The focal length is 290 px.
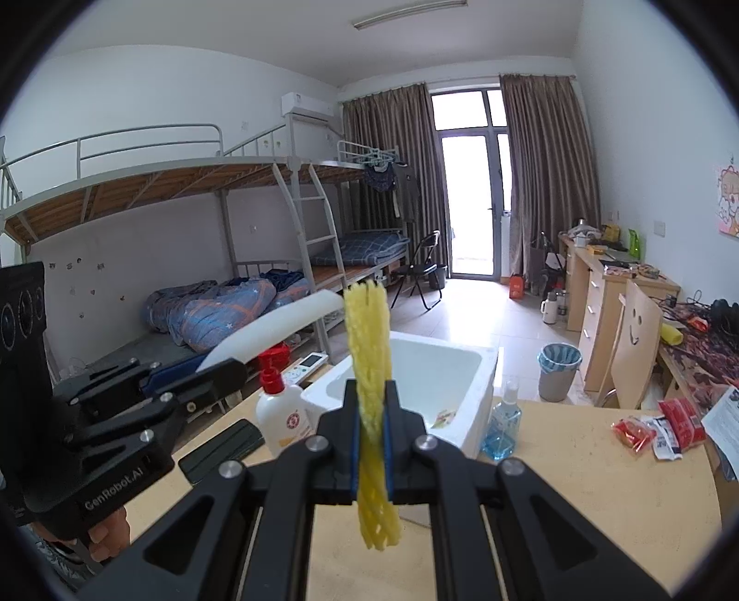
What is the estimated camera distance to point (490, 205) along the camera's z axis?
3.176 m

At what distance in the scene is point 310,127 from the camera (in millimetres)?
3047

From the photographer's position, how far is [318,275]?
8.061 ft

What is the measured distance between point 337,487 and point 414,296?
10.516ft

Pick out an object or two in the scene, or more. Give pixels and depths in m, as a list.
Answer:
- air conditioner [308,105]: 2.701 m
- folding chair [423,268]: 2.905 m

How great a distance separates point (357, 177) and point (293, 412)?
11.162 feet

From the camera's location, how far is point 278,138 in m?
2.631

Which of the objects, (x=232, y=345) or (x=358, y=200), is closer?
(x=232, y=345)

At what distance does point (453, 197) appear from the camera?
3.353 metres

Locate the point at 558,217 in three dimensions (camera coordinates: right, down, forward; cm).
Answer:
(219.2, -113.0, 261.8)

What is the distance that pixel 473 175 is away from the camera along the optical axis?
123.00 inches

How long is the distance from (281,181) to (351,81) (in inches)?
117.97

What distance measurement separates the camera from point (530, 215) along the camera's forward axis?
108.36 inches

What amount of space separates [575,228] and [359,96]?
3321 mm

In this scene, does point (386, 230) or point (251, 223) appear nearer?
point (251, 223)

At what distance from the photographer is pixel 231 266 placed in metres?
2.458

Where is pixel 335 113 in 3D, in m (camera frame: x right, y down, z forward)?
(-0.505, -2.915, 3.333)

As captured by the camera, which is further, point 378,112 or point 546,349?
point 378,112
